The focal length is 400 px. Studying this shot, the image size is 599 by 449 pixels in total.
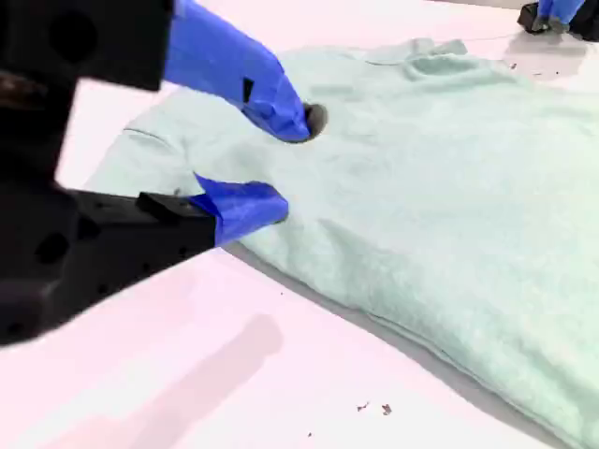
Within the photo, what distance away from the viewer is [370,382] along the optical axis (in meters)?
0.134

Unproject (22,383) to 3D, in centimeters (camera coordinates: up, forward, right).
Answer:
(-6.0, 13.6, -9.7)

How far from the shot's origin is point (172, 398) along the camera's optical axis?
0.131 m

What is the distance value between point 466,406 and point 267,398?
6.2cm

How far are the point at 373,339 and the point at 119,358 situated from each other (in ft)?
0.290

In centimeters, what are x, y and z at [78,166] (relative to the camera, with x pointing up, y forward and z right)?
(3.1, 22.9, -13.5)

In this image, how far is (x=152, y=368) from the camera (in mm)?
139

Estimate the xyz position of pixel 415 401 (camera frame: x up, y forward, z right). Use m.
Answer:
(-0.064, 0.129, 0.030)

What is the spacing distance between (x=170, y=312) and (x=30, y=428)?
5.2 cm

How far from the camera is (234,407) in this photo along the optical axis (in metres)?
0.128

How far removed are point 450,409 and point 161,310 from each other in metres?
0.108

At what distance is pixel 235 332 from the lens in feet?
0.485

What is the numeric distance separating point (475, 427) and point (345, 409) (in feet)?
0.127

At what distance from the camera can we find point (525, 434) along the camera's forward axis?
0.122 meters

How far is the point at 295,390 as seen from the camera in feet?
0.433

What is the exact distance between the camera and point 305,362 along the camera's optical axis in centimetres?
13.9

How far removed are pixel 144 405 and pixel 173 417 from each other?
0.011 meters

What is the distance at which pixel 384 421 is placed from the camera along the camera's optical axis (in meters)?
0.125
